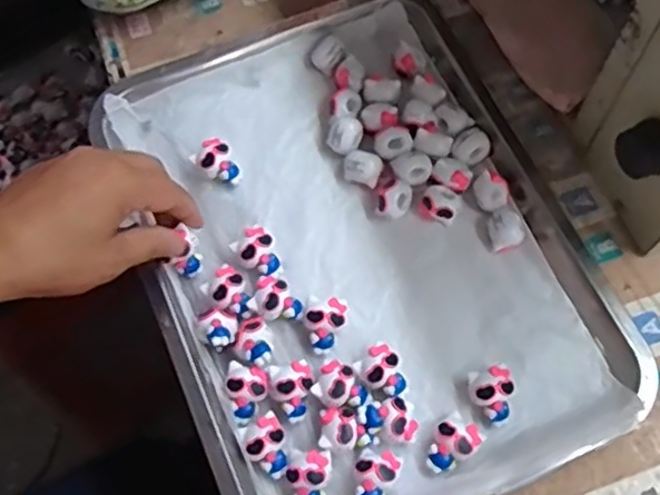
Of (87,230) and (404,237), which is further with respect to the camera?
(404,237)

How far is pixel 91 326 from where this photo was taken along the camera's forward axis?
3.600ft

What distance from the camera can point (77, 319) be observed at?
1.09m

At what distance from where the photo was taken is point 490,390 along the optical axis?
400mm

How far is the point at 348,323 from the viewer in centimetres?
43.6

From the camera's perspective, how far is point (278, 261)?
0.45 m

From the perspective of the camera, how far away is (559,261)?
0.45 metres

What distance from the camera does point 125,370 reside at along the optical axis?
110.1 cm

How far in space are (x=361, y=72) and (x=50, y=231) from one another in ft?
0.79

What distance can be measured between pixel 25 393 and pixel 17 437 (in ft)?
0.23

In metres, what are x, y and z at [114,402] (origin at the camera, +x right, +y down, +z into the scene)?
(-0.338, 0.242, 1.098)

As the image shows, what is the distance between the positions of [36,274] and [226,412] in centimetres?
13.2

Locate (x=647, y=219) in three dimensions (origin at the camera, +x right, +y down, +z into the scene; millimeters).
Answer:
(195, -17, 430)

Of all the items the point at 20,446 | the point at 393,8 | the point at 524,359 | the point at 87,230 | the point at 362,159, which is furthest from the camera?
the point at 20,446

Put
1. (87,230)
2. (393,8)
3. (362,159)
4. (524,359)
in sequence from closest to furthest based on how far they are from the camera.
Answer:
(87,230)
(524,359)
(362,159)
(393,8)

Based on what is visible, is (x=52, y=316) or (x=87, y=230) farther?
(x=52, y=316)

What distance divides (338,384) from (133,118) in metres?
0.24

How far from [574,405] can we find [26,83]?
2.251 ft

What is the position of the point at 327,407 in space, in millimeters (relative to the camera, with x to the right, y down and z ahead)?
(-1, 93, 406)

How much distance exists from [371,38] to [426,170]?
123mm

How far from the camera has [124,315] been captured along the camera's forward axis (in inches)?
43.43

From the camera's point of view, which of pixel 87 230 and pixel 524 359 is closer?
pixel 87 230

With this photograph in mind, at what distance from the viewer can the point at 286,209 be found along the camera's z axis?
1.547ft
